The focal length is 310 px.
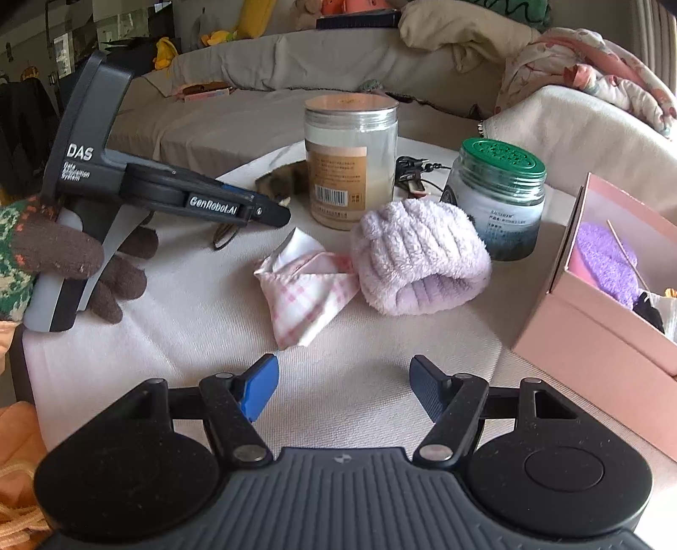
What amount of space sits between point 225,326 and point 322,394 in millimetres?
76

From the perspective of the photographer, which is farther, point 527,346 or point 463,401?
point 527,346

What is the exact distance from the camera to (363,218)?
18.2 cm

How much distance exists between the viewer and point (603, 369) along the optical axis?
0.395 ft

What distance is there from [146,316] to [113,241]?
0.060 metres

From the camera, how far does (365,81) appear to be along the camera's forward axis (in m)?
0.941

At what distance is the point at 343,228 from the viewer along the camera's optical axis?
0.834 feet

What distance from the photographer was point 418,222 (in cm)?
16.5

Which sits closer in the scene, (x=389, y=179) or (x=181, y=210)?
(x=181, y=210)

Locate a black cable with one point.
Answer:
(413,171)

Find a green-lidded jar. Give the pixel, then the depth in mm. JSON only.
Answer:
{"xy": [497, 199], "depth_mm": 183}

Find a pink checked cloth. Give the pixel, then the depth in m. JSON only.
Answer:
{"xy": [307, 284], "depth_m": 0.168}

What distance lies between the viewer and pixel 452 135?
62.3cm

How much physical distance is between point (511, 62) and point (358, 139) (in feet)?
1.963

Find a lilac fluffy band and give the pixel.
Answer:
[417, 262]

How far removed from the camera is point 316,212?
25.9cm

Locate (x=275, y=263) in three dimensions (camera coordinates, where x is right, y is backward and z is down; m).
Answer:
(-0.040, -0.181, -0.012)

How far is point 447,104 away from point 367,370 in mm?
949

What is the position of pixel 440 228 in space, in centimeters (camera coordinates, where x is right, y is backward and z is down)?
(5.2, -16.4, -3.0)

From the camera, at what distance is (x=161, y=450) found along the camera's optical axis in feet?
0.164

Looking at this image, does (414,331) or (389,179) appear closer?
(414,331)

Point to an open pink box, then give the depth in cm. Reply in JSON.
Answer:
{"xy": [593, 313], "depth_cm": 11.7}
